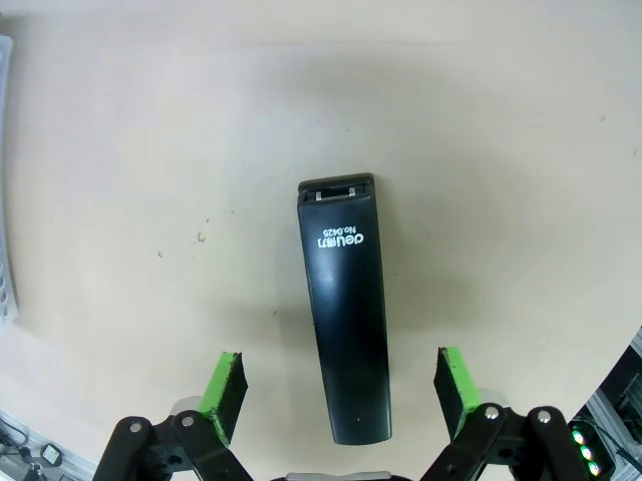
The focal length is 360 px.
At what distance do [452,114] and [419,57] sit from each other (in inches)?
1.12

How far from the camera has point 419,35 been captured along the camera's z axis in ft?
0.43

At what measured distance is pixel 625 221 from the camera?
155 mm

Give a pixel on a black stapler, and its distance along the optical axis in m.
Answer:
(347, 320), 0.136 m

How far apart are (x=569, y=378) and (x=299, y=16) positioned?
273 mm

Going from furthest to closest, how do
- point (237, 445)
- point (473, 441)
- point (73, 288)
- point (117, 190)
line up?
point (237, 445)
point (73, 288)
point (117, 190)
point (473, 441)

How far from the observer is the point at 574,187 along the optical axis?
5.92 inches

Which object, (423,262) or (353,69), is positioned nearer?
(353,69)

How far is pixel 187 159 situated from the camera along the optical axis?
155 mm

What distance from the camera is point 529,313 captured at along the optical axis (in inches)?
7.05

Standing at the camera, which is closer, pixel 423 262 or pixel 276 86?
pixel 276 86

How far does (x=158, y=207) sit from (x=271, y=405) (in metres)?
0.14

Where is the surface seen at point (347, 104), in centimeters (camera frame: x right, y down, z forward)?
(1.1, -6.0, 14.3)

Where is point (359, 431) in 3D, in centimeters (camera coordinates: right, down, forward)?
(1.8, 8.6, 15.4)

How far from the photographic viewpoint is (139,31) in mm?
131

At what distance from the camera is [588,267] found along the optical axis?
0.17m

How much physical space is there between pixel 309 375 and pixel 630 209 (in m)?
0.21

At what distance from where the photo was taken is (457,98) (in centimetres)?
13.9
